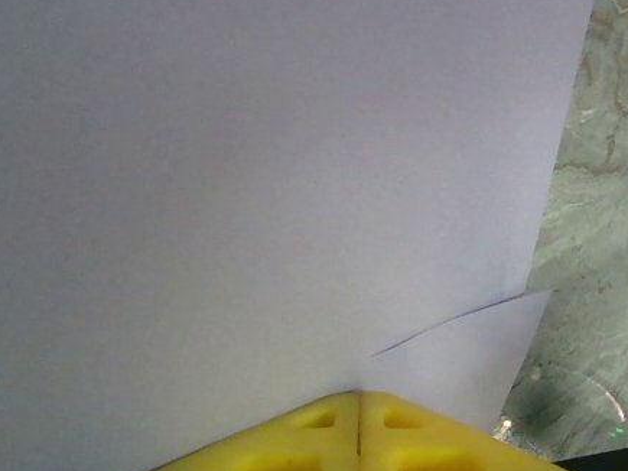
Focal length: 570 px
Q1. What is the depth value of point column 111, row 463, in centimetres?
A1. Point column 111, row 463 sits about 6.5 centimetres away.

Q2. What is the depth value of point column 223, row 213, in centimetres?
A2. Point column 223, row 213 sits about 6.3 centimetres away.

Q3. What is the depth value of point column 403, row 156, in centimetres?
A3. Point column 403, row 156 sits about 8.0 centimetres away.

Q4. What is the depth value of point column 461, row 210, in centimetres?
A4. Point column 461, row 210 sits about 9.6 centimetres away.

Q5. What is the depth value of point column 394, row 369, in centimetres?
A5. Point column 394, row 369 sits about 10.0 centimetres away.

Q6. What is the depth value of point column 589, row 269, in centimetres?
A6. Point column 589, row 269 sits about 15.4 centimetres away.

